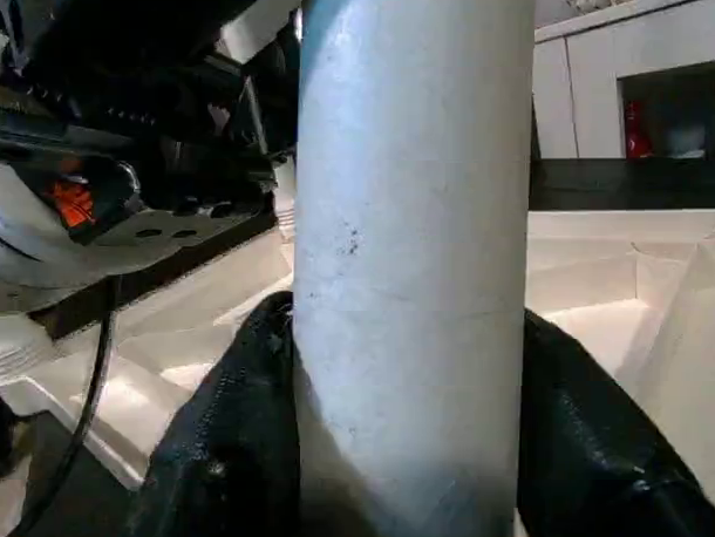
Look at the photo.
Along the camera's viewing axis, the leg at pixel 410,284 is 6.9 centimeters out.
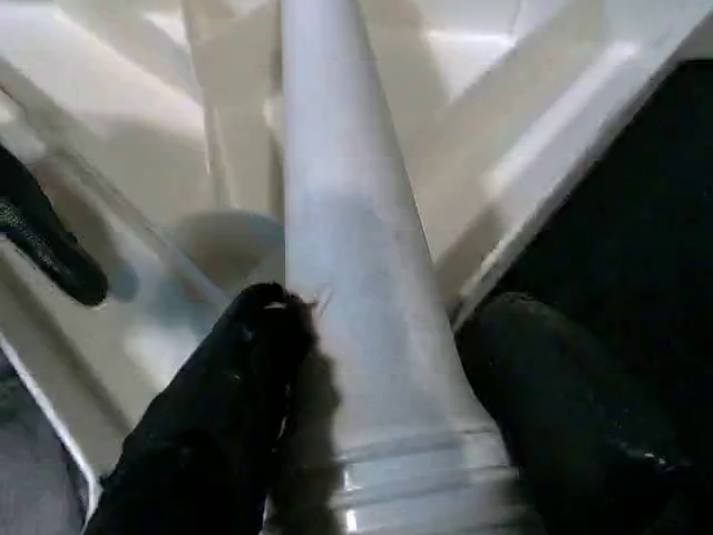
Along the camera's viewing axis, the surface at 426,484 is 7.8 centimeters out.
